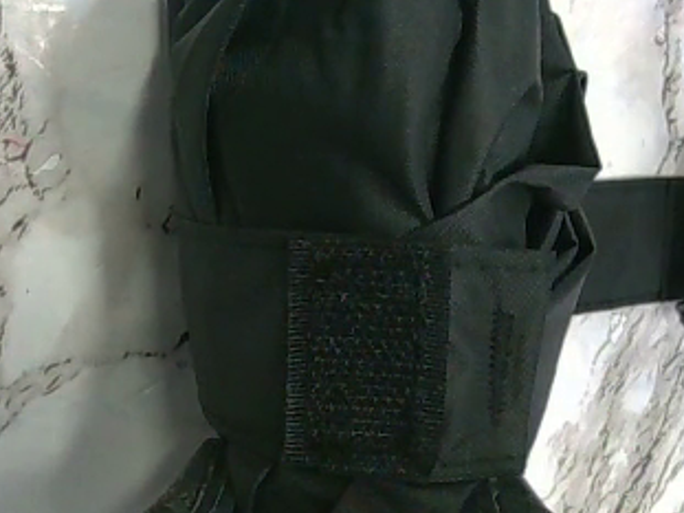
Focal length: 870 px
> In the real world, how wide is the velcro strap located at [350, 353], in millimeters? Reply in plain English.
The estimated width of the velcro strap located at [350, 353] is 30 mm.
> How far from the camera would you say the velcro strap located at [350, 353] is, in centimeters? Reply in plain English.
The velcro strap located at [350, 353] has a depth from the camera of 11.2 cm.
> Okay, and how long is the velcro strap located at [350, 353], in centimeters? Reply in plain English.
Measured along its longest side, the velcro strap located at [350, 353] is about 4.9 cm.
